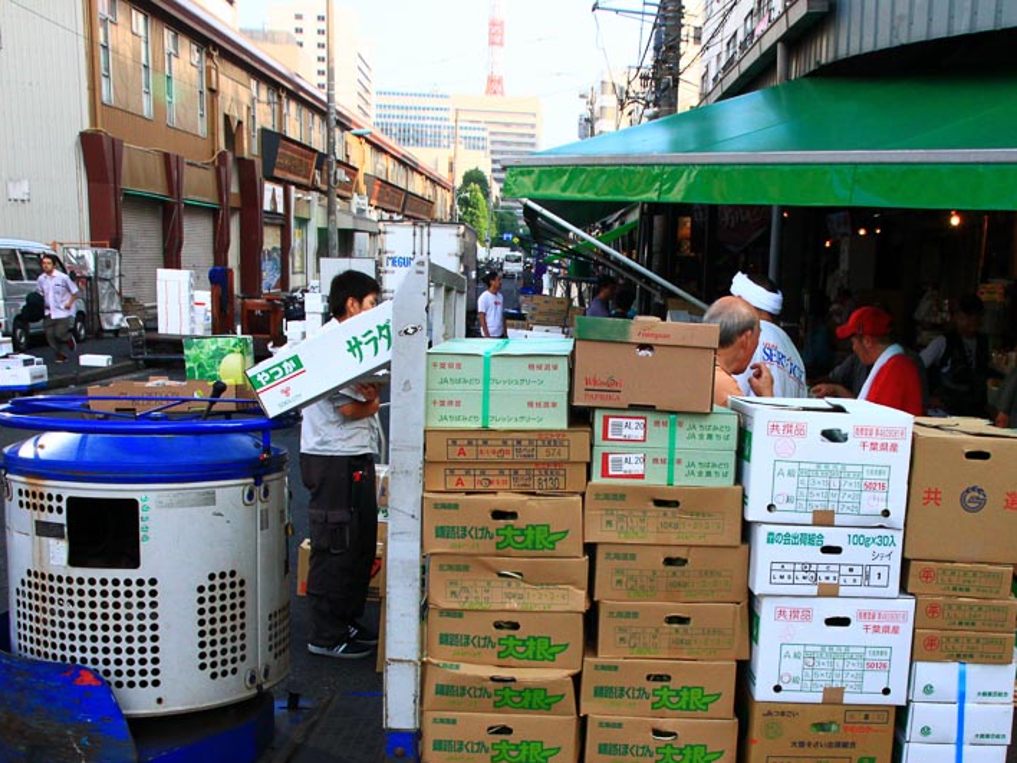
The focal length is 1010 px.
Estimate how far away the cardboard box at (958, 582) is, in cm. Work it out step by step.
Edges: (903, 578), (1012, 583)
Real size ≈ 33.9 cm
Apparent size = √((1012 - 903)² + (583 - 578)²) = 109 px
Distance from the camera = focal length × real size / apparent size = 1010 × 33.9 / 109 = 314.1 cm
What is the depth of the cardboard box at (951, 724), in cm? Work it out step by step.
Edges: (901, 721), (1013, 724)
Real size ≈ 34.4 cm
Apparent size = √((1013 - 901)² + (724 - 721)²) = 112 px
Distance from the camera = focal length × real size / apparent size = 1010 × 34.4 / 112 = 310.2 cm
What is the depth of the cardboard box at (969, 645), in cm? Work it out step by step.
Edges: (911, 644), (1015, 649)
Real size ≈ 32.0 cm
Apparent size = √((1015 - 911)² + (649 - 644)²) = 104 px
Distance from the camera = focal length × real size / apparent size = 1010 × 32.0 / 104 = 310.8 cm
